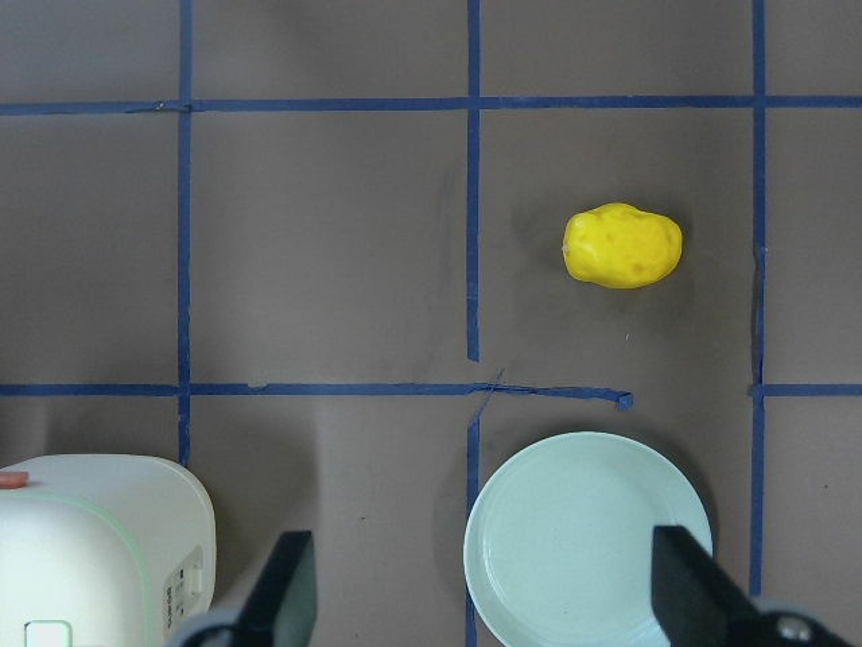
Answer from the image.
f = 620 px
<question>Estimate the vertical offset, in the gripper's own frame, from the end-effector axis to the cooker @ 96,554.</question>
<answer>3.7 inches down</answer>
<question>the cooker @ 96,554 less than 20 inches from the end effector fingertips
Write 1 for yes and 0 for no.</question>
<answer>1</answer>
